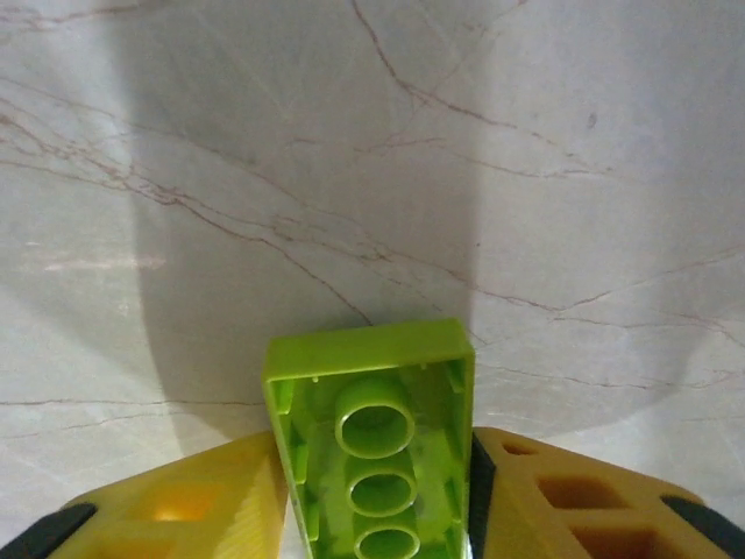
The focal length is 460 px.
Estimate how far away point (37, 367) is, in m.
0.079
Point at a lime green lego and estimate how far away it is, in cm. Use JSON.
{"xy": [370, 404], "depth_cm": 7.2}
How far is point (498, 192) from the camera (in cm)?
7.1
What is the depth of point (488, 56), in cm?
6.2
